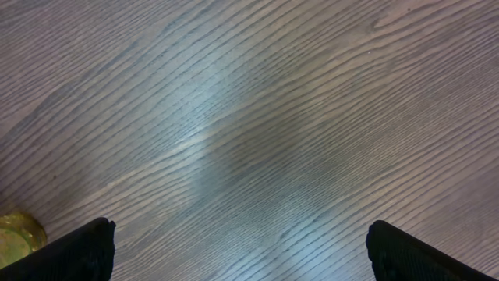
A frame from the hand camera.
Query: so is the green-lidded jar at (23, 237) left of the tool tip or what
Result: Yes.
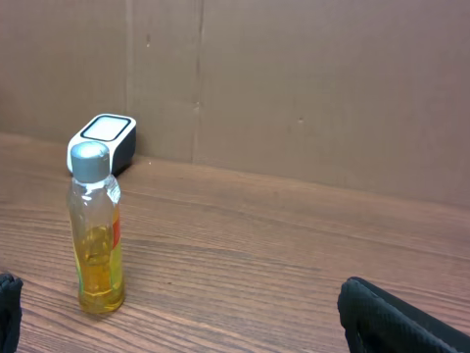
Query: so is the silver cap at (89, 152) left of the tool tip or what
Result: Yes.
